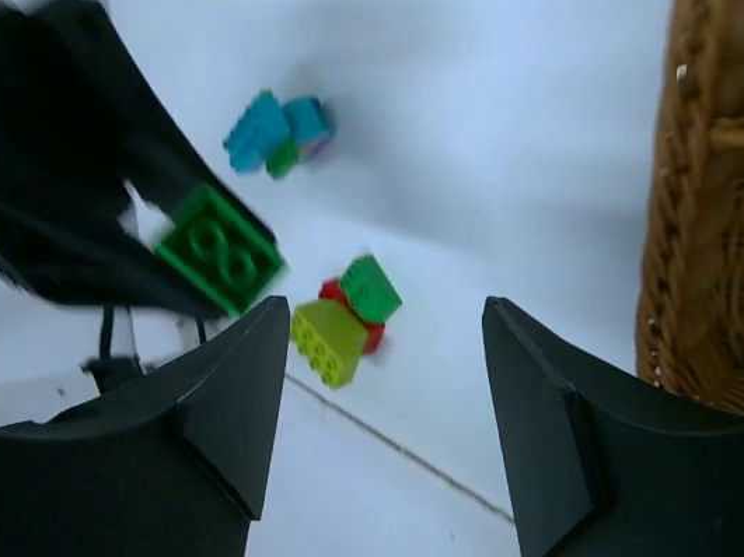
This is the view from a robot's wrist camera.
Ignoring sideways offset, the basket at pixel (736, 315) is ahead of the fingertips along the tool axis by five centimetres.
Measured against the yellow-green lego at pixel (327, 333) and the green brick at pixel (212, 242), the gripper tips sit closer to the green brick.
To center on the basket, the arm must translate right.
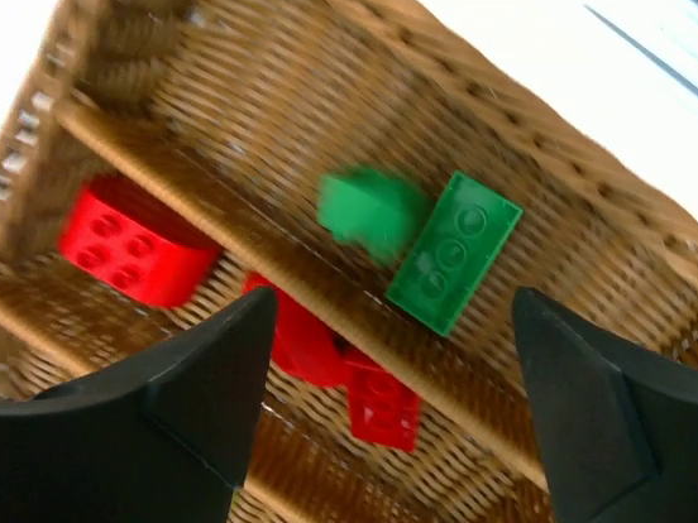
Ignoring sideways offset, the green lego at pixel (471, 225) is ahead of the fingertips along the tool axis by five centimetres.
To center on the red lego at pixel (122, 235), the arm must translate left.
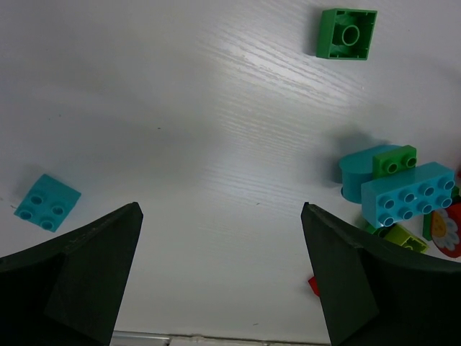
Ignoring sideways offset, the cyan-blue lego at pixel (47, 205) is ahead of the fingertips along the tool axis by four centimetres.
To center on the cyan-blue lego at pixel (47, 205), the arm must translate left.
